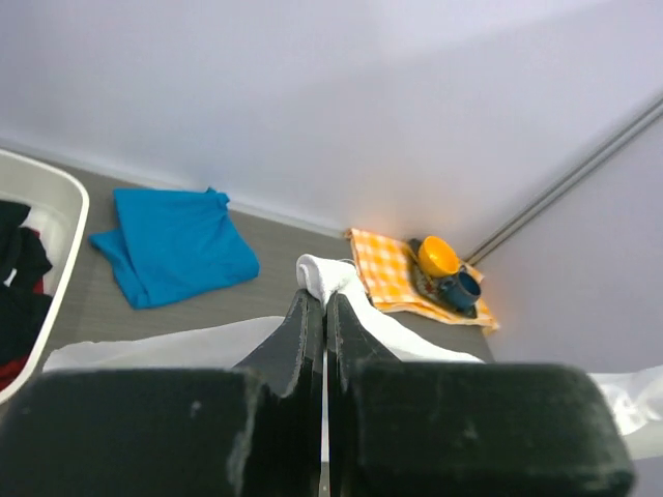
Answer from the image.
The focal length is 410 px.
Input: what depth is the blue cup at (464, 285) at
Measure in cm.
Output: About 101.2 centimetres
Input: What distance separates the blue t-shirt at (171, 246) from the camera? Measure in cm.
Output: About 65.9 centimetres
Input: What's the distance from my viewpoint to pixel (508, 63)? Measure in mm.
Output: About 713 millimetres
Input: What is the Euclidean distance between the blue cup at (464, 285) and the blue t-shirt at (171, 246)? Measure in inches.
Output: About 27.3 inches
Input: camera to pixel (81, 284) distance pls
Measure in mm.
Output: About 574 millimetres
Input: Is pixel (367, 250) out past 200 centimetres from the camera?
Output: No
